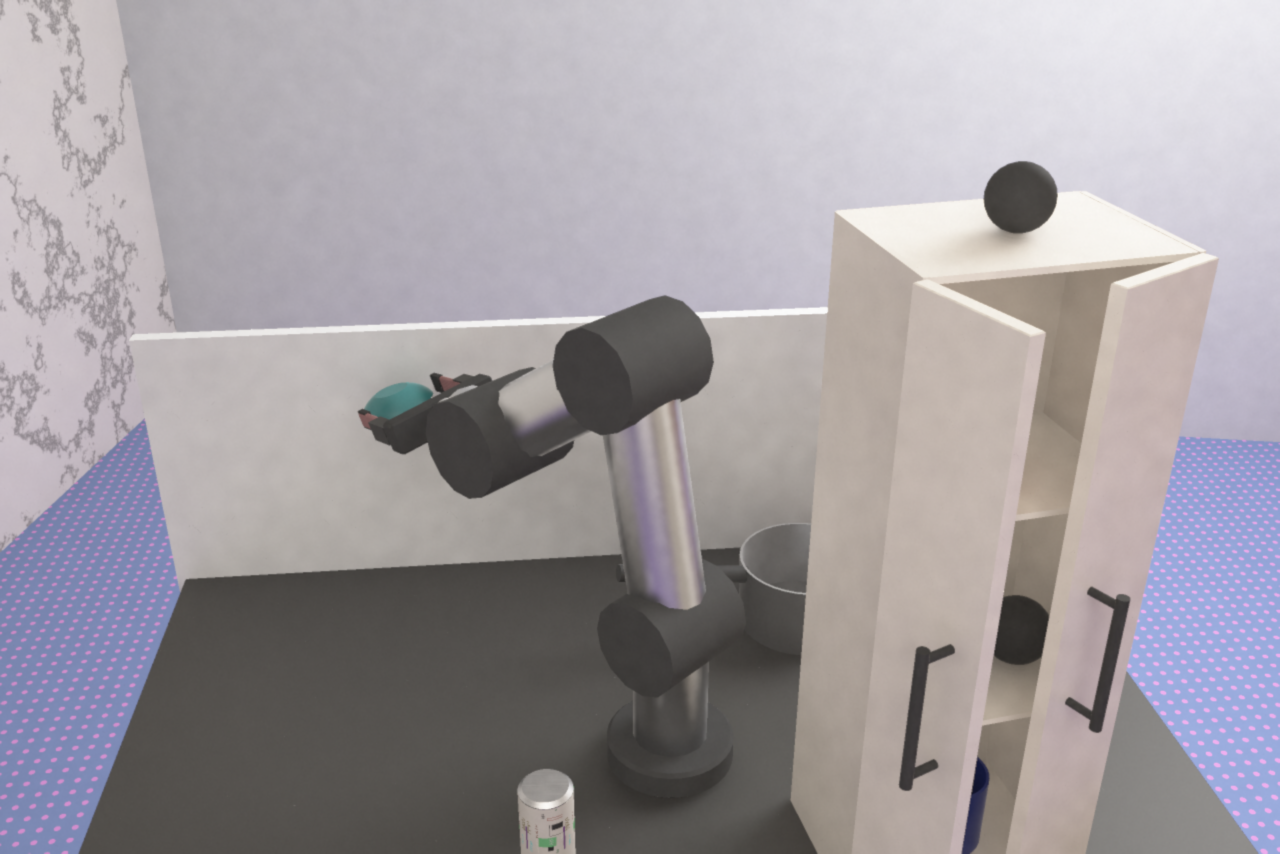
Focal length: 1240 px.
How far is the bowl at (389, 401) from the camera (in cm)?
153.9
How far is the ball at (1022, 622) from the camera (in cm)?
116.7
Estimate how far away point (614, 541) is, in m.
1.773
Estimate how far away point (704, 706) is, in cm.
135.5
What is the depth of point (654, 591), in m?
1.271
